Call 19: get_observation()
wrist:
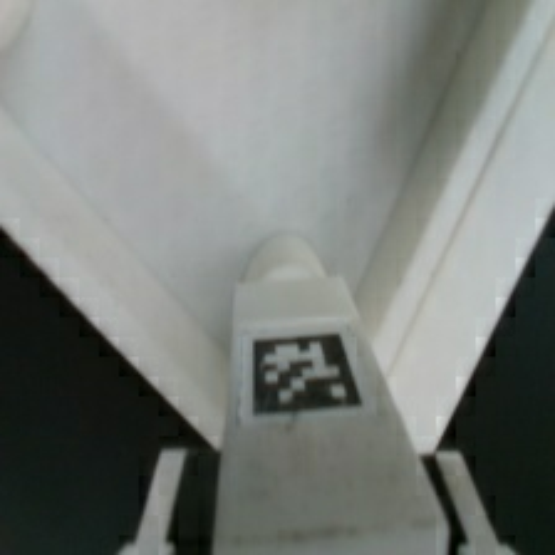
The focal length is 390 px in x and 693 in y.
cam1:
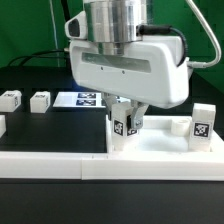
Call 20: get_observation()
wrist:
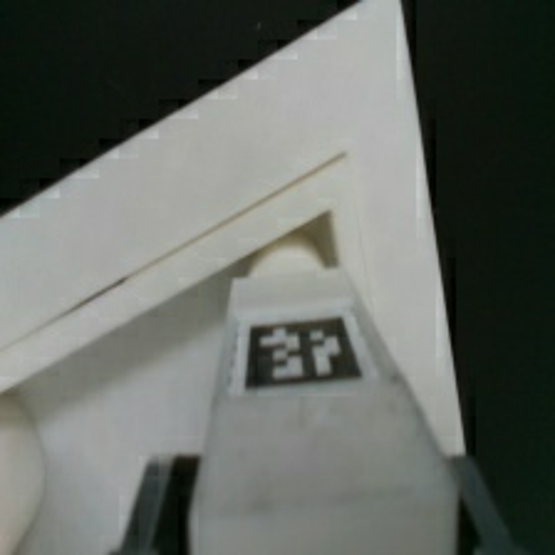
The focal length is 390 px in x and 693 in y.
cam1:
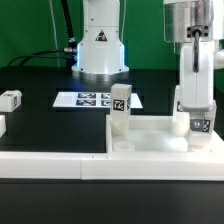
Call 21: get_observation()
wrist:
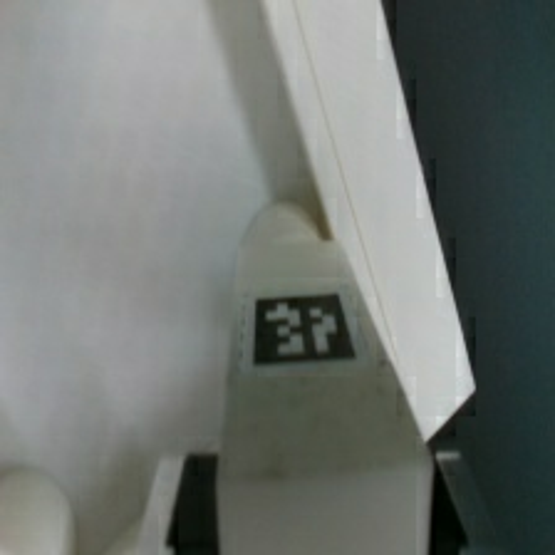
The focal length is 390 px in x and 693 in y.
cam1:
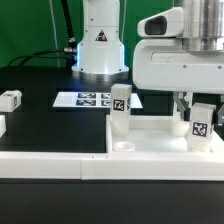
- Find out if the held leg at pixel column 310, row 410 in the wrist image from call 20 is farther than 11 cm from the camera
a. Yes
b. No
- b
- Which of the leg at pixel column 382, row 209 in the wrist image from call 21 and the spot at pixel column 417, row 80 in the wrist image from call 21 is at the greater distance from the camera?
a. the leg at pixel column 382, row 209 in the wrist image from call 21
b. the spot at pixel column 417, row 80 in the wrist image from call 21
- b
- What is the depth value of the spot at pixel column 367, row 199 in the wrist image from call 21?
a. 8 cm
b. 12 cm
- b
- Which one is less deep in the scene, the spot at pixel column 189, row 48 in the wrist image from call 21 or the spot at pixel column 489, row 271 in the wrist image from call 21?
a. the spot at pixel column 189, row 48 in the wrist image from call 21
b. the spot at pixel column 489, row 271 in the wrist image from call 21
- a
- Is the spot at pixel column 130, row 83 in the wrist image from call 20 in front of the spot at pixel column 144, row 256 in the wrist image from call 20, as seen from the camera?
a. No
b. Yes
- a
